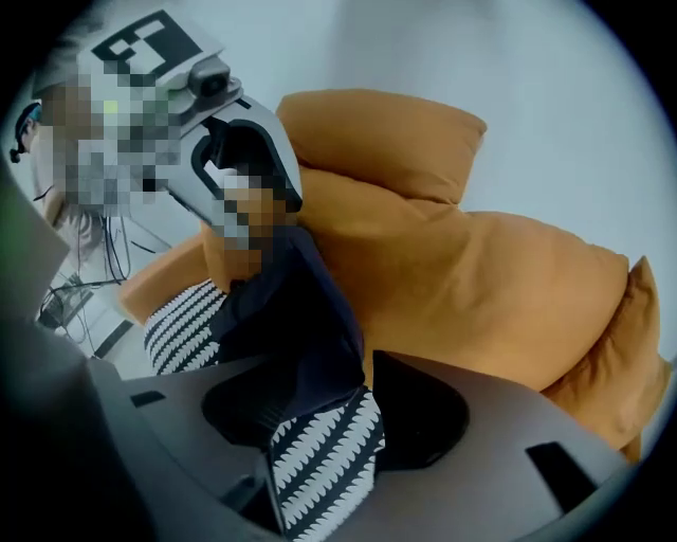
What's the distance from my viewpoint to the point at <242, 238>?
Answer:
around 11.8 cm
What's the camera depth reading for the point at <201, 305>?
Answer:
around 40.1 cm
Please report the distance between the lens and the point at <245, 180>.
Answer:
around 11.9 cm
